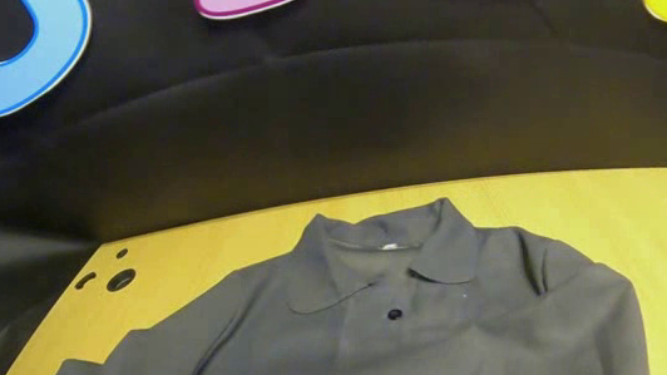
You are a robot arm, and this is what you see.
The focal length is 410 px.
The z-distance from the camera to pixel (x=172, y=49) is 40.8 centimeters.
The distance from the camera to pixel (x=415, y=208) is 50.2 centimeters.
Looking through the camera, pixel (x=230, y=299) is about 43.5 centimeters away.
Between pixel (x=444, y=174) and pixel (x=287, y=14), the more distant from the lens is pixel (x=444, y=174).
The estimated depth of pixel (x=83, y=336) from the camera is 43.4 centimeters.
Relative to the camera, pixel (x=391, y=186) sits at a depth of 56.4 centimeters.
